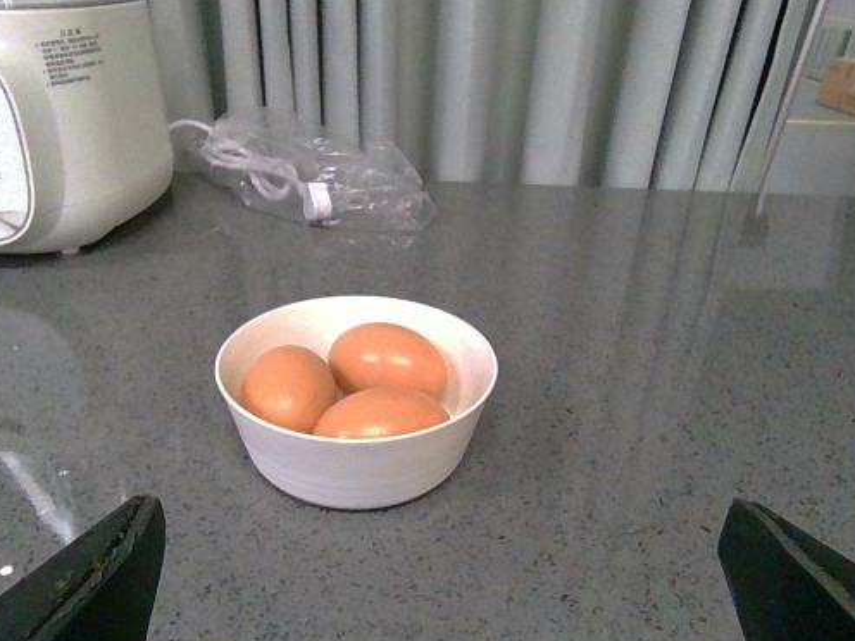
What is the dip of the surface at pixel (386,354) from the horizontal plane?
31°
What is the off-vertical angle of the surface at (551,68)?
3°
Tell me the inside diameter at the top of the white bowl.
0.112 m
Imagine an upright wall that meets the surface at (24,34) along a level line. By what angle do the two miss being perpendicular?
81°
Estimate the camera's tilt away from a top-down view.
63°
